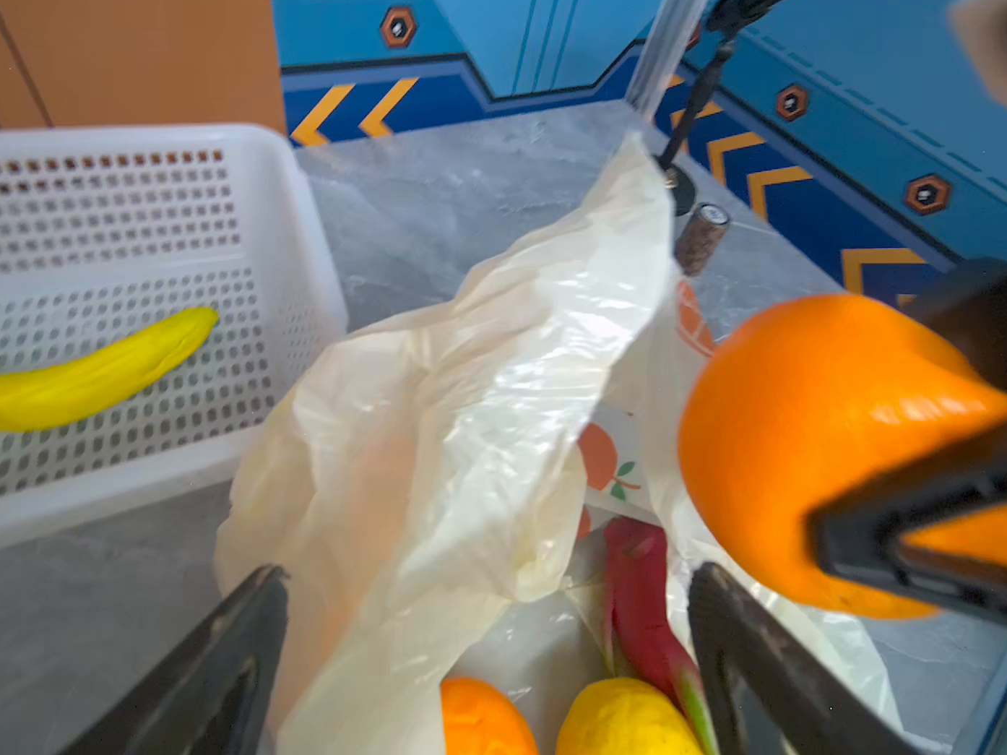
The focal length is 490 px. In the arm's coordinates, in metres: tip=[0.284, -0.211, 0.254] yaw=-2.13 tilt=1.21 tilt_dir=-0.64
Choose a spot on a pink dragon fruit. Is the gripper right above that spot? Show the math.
Pink dragon fruit: at (638, 602)
Spot straight below the gripper: (451, 649)
Error right in the picture: about 0.126 m
Error up in the picture: about 0.046 m
Picture right, in the arm's axes = (cos(yaw), sin(yaw)) = (cos(-2.13), sin(-2.13)) = (-0.531, -0.848)
Picture up, in the arm's axes = (-sin(yaw), cos(yaw)) = (0.848, -0.531)
Move = error right * picture right + error up * picture up = 0.126 * (-0.531, -0.848) + 0.046 * (0.848, -0.531) = (-0.028, -0.131) m
Target = tip + move = (0.284, -0.211) + (-0.028, -0.131) = (0.256, -0.342) m
Length of the move = sqrt((-0.028)^2 + (-0.131)^2) = 0.134 m
Lined up (within 0.02 m)? 0.134 >= 0.02, so no
